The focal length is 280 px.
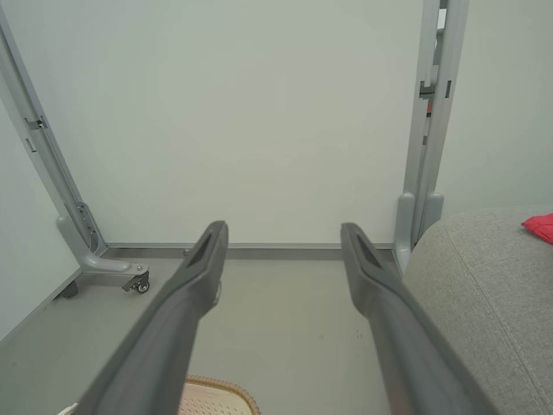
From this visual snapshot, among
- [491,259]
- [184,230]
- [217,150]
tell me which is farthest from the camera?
[184,230]

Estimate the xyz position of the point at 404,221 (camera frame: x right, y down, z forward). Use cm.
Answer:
(33.0, 3.6, 72.4)

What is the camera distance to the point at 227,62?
2.002 ft

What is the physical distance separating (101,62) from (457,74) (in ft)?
2.578

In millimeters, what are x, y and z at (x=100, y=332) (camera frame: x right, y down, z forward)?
(-445, 316, 698)

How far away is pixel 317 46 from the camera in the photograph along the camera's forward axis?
575 millimetres

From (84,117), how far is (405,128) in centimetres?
79.2

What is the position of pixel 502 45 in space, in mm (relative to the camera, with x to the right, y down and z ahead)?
(435, -313, 523)

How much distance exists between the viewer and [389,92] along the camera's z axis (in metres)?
0.600

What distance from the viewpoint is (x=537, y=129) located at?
0.583 metres

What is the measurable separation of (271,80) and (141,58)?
0.300 m

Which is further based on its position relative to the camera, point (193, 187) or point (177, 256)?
point (177, 256)

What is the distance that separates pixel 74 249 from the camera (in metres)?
0.773

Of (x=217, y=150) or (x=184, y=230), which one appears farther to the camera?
(x=184, y=230)

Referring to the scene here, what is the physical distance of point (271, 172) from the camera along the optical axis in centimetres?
72.3

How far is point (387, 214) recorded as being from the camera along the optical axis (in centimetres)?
73.8

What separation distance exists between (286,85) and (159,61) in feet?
0.962

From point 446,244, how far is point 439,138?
340mm

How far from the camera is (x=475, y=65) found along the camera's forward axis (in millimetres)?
548

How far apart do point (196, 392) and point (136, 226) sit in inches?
23.09

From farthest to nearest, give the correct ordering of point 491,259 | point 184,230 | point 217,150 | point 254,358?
point 184,230
point 217,150
point 254,358
point 491,259

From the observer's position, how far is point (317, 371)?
56.2 centimetres

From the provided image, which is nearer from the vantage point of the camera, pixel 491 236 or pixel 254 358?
pixel 491 236
